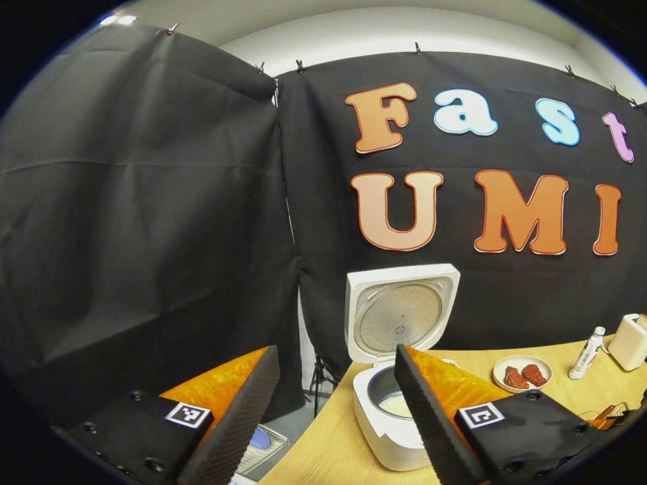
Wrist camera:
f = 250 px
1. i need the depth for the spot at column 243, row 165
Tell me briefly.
Roughly 79 cm from the viewpoint.
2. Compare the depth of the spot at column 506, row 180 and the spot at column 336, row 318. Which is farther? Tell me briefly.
Farther: the spot at column 336, row 318
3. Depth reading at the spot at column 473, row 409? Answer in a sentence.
I'd estimate 6 cm.
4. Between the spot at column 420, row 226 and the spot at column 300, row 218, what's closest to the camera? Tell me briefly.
Should be the spot at column 420, row 226.
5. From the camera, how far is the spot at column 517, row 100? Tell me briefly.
57 cm.
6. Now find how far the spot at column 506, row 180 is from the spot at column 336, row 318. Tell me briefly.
approx 92 cm
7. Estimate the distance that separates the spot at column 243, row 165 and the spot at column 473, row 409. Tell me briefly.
approx 89 cm
